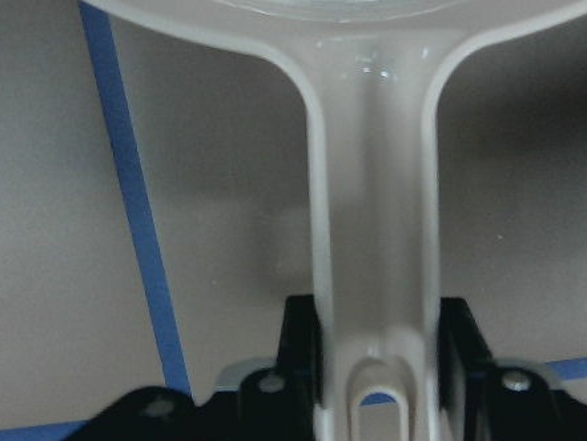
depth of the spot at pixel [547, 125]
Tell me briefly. The depth of the spot at pixel [547, 125] is 23.0 centimetres.
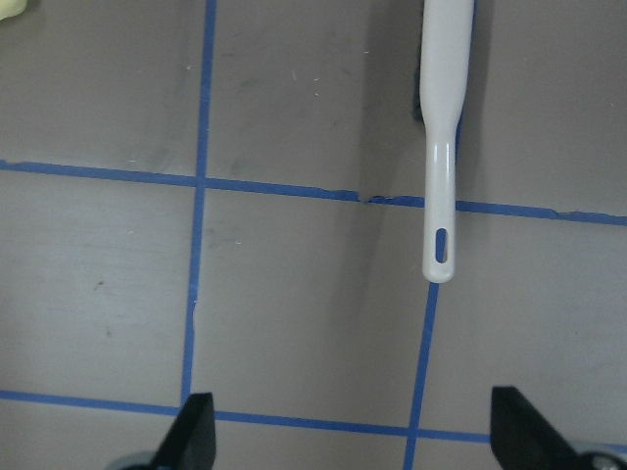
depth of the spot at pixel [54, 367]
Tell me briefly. The depth of the spot at pixel [54, 367] is 46.8 centimetres.
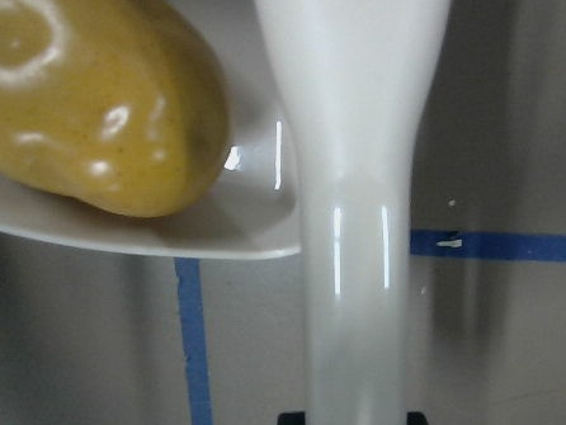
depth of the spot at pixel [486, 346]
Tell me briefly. The depth of the spot at pixel [486, 346] is 21.3 centimetres.
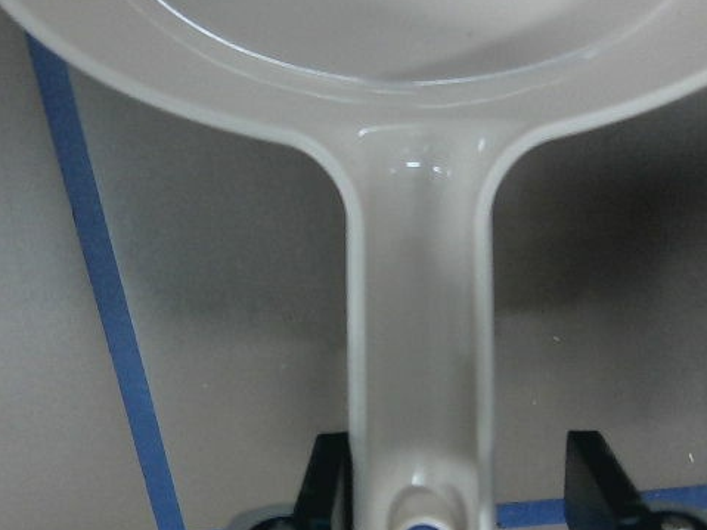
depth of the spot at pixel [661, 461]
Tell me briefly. The depth of the spot at pixel [661, 461] is 22.2 centimetres.
